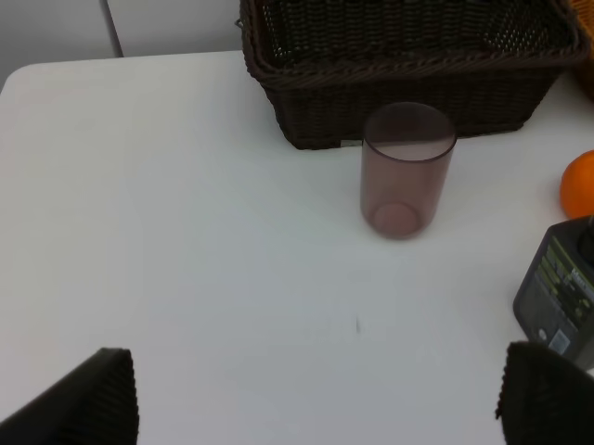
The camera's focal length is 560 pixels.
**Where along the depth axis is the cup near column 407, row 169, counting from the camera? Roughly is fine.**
16 inches

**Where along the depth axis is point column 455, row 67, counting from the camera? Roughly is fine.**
18 inches

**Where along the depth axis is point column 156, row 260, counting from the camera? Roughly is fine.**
19 inches

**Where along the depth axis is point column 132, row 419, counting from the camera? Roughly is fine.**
4 inches

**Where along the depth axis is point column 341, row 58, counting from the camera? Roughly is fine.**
26 inches

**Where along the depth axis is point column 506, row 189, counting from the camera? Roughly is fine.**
20 inches

